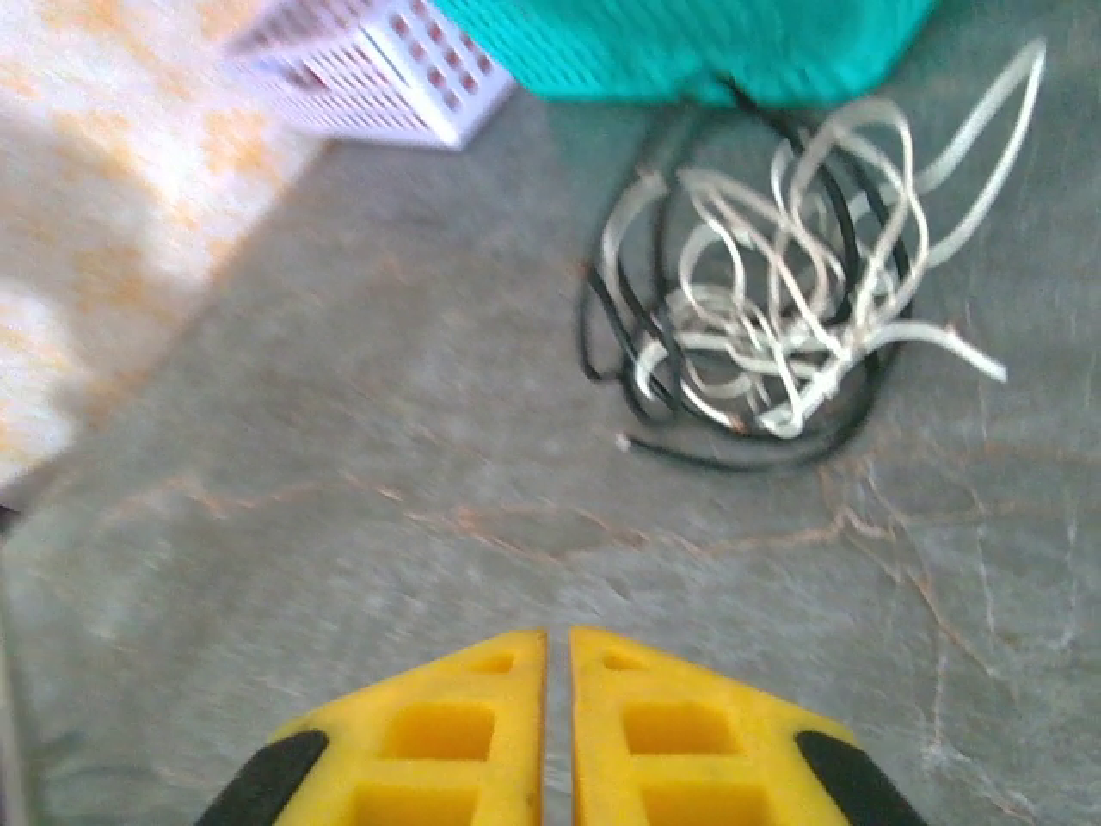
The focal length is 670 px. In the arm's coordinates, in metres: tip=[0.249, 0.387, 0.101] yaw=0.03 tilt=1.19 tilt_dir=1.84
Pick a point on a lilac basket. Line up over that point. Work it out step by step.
Lilac basket: at (370, 80)
Spot straight below the gripper: (748, 763)
Gap right in the picture ≈ -0.127 m
Gap up in the picture ≈ 0.336 m
Picture right, in the arm's axes = (cos(yaw), sin(yaw)) = (cos(0.03), sin(0.03)) = (1.000, 0.030)
Picture up, in the arm's axes = (-sin(yaw), cos(yaw)) = (-0.030, 1.000)
Move = gap right · picture right + gap up · picture up = -0.127 · (1.000, 0.030) + 0.336 · (-0.030, 1.000) = (-0.137, 0.332) m
Target = tip + move = (0.249, 0.387) + (-0.137, 0.332) = (0.112, 0.719) m
Length of the move = √((-0.137)² + 0.332²) = 0.359 m
Lined up before the move (within 0.02 m)? 0.359 ≥ 0.02, so no
